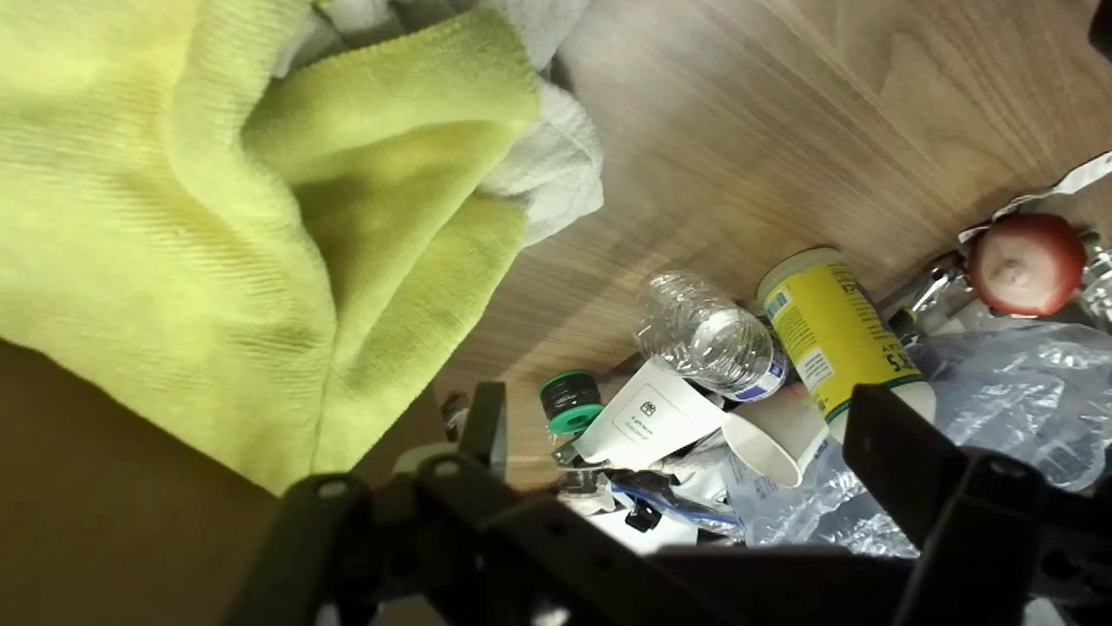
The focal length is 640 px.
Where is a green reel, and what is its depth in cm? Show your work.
Location: (570, 402)
Edge pixels: (562, 372), (581, 433)
Span in pixels = sqrt((581 - 562)**2 + (433 - 372)**2) = 64 px
Actual span ~ 5.3 cm
Distance = focal length * actual span / span in pixels = 640 * 5.3 / 64 = 53.0 cm
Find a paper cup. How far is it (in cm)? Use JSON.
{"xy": [786, 421], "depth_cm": 57.4}
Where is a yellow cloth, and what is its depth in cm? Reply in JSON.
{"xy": [157, 235], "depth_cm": 16.4}
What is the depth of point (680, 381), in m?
0.482
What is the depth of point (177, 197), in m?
0.164
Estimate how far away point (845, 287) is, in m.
0.434
